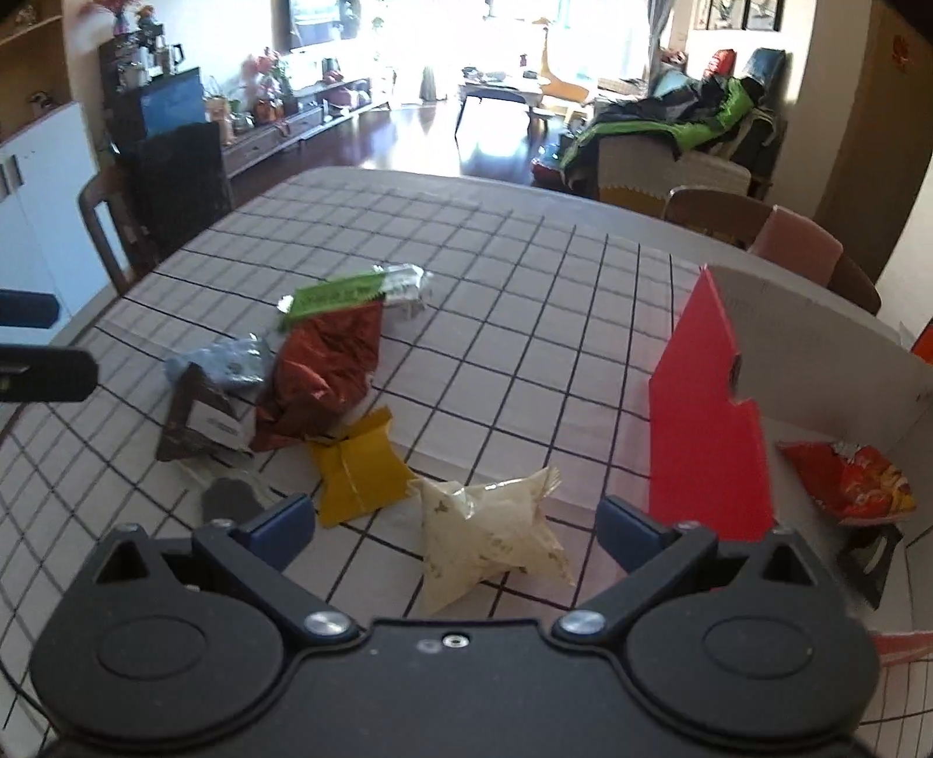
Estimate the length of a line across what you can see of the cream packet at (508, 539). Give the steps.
Real size ≈ 6.2 cm
Edge pixels: (423, 546), (556, 536)
Apparent size = sqrt((556 - 423)^2 + (546 - 536)^2) = 133 px
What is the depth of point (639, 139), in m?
1.41
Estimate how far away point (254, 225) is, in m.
0.45
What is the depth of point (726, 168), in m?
1.37
